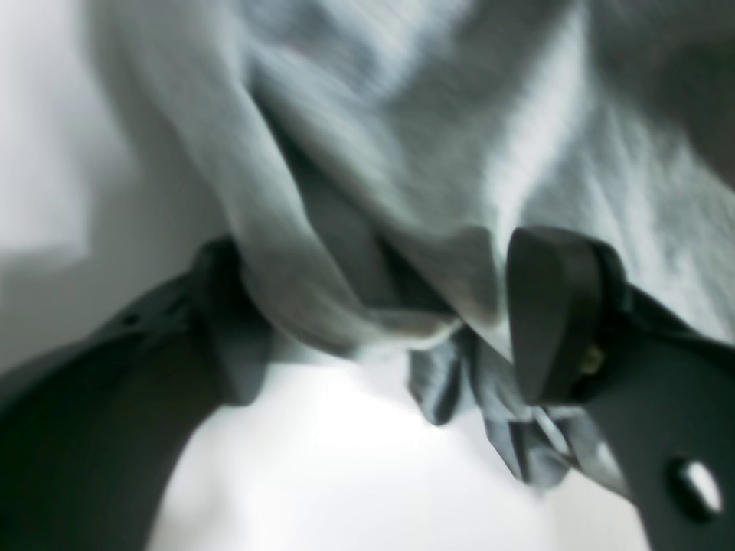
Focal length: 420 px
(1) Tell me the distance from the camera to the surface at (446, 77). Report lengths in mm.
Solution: 113 millimetres
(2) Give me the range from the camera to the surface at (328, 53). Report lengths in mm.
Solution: 101 millimetres
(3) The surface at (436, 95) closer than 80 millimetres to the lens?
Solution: no
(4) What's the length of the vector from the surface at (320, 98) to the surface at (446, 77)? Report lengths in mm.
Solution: 37 millimetres
